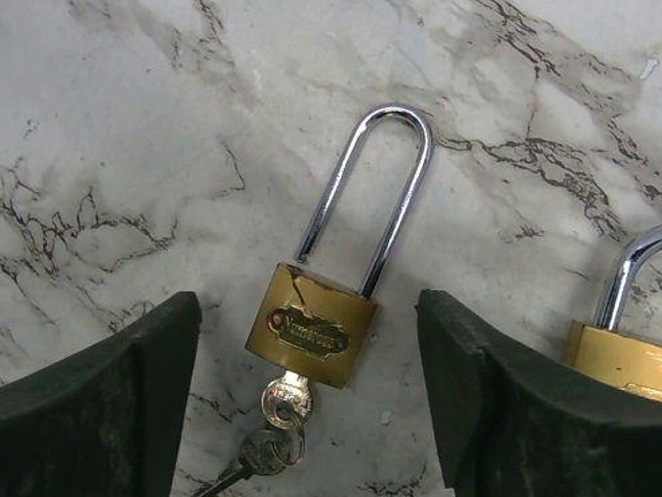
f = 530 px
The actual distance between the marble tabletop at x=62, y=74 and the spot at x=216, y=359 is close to 98 mm.
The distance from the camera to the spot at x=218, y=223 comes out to 157 mm.
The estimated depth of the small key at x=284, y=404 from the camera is 154 mm.
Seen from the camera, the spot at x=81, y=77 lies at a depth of 158 mm.
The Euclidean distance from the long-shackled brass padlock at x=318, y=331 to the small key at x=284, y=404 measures 27 mm.
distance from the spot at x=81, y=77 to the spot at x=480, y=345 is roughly 138 mm
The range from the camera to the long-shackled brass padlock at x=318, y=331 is 144 mm.
